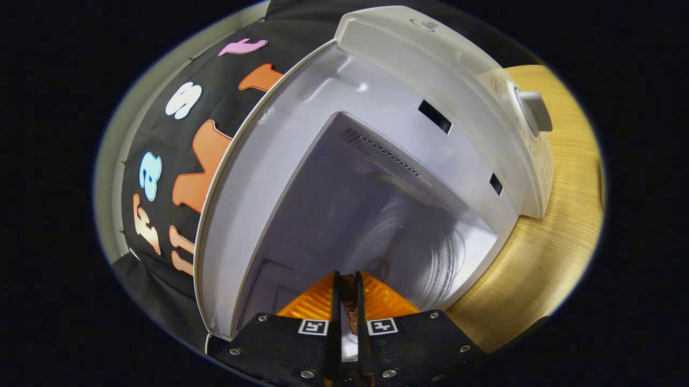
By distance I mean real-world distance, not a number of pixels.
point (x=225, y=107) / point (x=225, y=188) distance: 64.8 cm.
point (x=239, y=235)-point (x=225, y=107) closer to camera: Point (x=239, y=235).
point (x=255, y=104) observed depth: 46.1 cm.
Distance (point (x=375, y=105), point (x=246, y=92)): 66.6 cm.
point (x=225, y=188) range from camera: 6.7 cm.
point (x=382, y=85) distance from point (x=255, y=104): 60.7 cm.
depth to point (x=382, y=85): 6.7 cm.
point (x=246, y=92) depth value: 44.1 cm.
